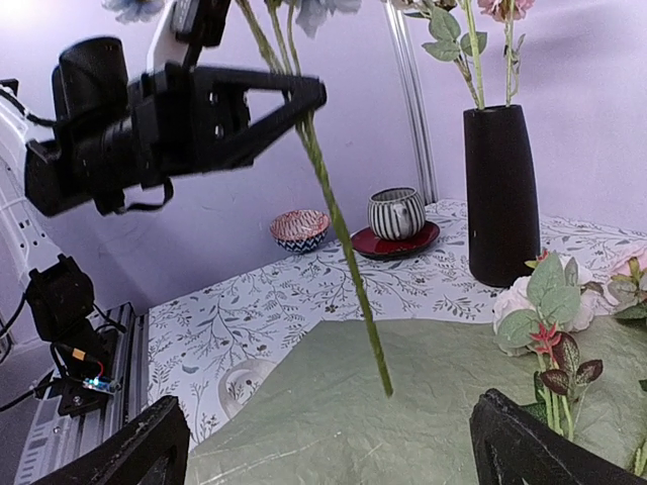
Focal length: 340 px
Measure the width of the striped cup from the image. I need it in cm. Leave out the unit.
9.3
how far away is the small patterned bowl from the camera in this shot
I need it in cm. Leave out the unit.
66.1
